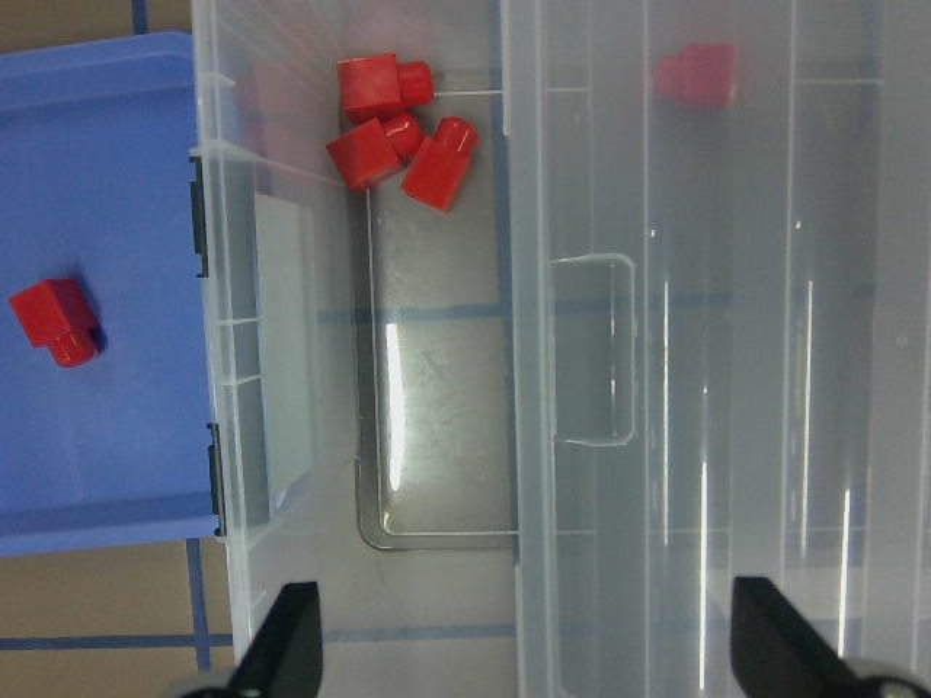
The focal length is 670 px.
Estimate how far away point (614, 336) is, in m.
0.460
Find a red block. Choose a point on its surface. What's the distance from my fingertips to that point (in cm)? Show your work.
Where the fingertips would meet: at (521, 593), depth ≈ 16.0 cm
Red block: at (56, 319), depth ≈ 44.6 cm
Ahead = object depth − fingertip depth = 44.6 − 16.0 = 28.6 cm
Right of the fingertips ≈ -28.6 cm
Down from the fingertips ≈ -7.9 cm
Distance = √(ahead² + right² + down²) = √(28.6² + (-28.6)² + (-7.9)²) = 41.2 cm
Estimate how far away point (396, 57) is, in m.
0.422
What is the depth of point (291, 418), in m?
0.364
